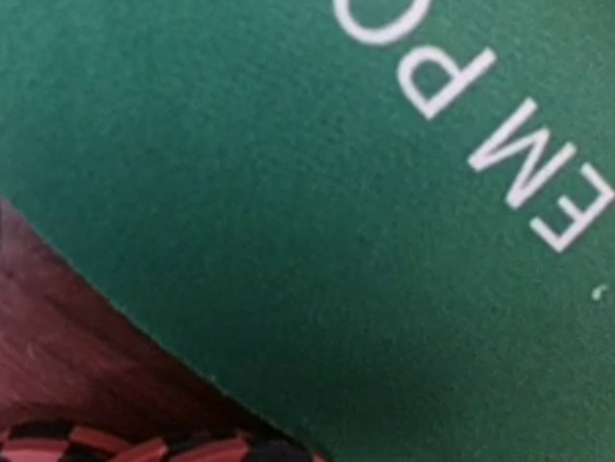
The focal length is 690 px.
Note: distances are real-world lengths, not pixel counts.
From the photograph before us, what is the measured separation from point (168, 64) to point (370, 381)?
0.048m

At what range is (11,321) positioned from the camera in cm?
8.8

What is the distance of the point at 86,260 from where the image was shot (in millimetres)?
81

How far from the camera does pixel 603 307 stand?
87 millimetres

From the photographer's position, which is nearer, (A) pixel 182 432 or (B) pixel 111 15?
(B) pixel 111 15

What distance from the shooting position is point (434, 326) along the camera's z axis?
0.087m

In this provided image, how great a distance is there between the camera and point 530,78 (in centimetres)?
7.4

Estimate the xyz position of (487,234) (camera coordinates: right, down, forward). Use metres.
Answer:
(0.022, 0.000, 0.081)

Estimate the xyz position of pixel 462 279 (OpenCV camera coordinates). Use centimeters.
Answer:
(1.9, 0.6, 8.4)

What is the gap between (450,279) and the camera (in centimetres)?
8.4

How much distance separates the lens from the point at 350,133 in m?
0.075

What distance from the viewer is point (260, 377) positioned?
0.293ft

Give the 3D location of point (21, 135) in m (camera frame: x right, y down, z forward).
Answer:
(-0.032, -0.011, 0.074)

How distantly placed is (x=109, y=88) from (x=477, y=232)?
0.045 m

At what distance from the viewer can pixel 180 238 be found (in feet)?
0.263

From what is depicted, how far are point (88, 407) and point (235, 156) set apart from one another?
45mm

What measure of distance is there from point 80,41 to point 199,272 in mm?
30

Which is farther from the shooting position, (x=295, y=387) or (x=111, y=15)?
(x=295, y=387)
